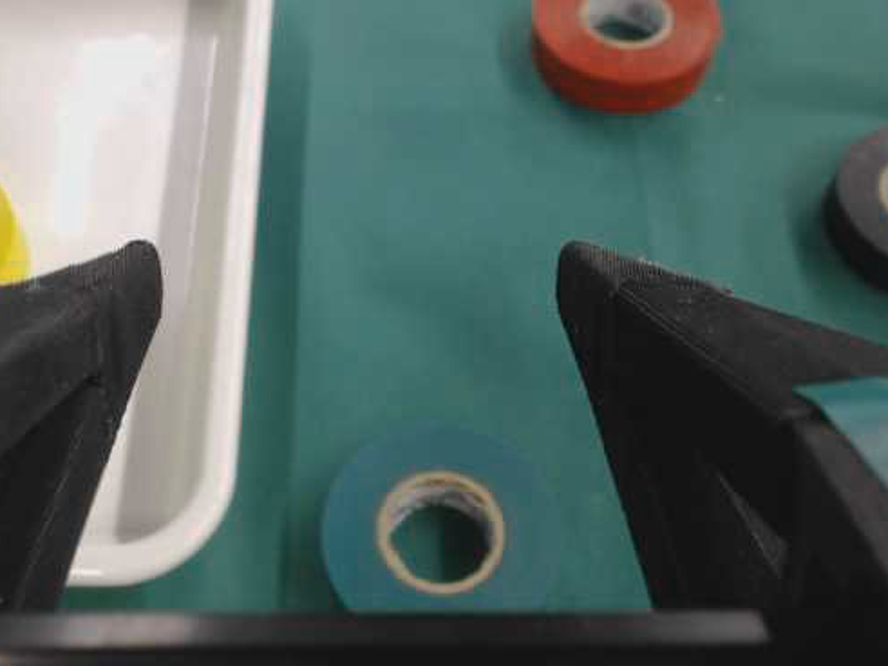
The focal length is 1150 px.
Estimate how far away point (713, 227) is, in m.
0.43
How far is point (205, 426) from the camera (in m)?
0.34
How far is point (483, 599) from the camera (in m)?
0.33
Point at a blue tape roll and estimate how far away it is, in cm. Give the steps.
Position in the image: (456, 467)
Edges: (324, 519), (557, 519)
Size in pixels = 557 − 324 = 233 px
Physical size ≈ 7.0 cm
Depth = focal length × physical size / size in pixels = 1150 × 7.0 / 233 = 34.5 cm
